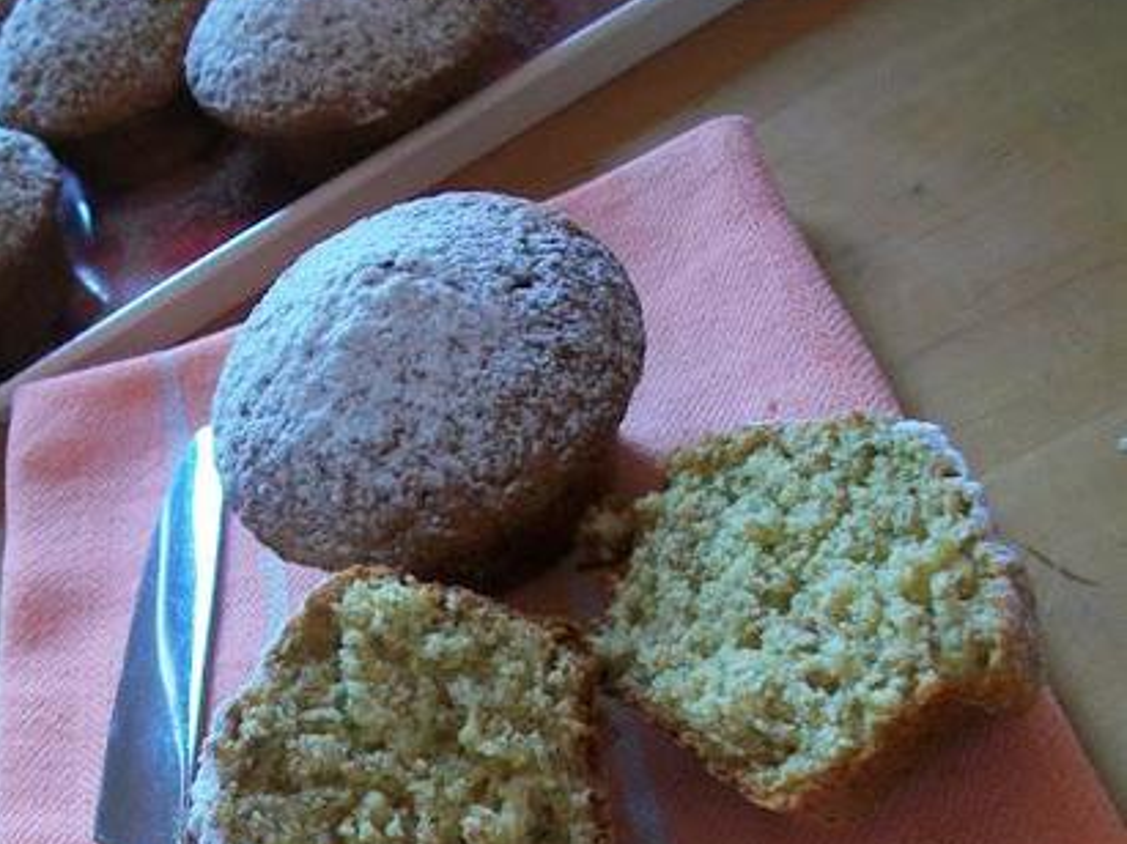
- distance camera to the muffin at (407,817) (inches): 12.9
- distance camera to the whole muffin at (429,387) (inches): 13.8
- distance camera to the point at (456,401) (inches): 13.8
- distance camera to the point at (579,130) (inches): 18.0
